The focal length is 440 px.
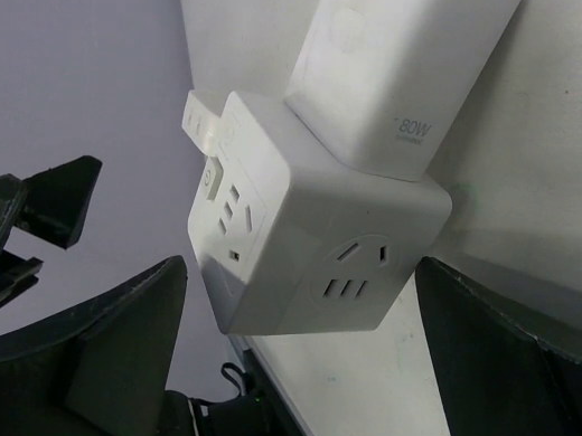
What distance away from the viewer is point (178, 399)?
0.425m

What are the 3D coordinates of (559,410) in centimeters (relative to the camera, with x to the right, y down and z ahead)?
(4.1, 3.0, 6.6)

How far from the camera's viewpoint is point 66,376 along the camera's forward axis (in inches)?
3.06

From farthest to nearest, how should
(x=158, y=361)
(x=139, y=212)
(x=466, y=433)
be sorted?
(x=139, y=212) → (x=158, y=361) → (x=466, y=433)

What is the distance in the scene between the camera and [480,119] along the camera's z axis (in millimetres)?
131

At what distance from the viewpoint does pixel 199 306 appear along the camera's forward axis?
72.2cm

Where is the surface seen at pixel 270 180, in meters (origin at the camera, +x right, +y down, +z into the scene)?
(-0.005, -0.010, 0.116)

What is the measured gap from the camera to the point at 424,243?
137 millimetres

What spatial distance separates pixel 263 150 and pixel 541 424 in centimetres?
8.7

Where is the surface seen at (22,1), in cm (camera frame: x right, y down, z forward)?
(-34.4, -27.8, 56.7)

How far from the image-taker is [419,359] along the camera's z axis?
0.618ft

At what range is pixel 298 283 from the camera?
0.127 meters

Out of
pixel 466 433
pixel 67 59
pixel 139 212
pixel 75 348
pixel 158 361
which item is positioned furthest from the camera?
pixel 139 212

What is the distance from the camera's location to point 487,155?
0.131 m

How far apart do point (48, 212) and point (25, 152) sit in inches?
12.98

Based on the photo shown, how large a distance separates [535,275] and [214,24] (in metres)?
0.410

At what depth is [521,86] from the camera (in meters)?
0.115

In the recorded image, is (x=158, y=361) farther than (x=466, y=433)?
Yes

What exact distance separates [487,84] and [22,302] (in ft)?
2.241

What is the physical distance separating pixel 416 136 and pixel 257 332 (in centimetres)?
7.4

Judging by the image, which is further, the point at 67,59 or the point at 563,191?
the point at 67,59

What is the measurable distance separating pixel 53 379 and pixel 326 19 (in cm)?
11.6
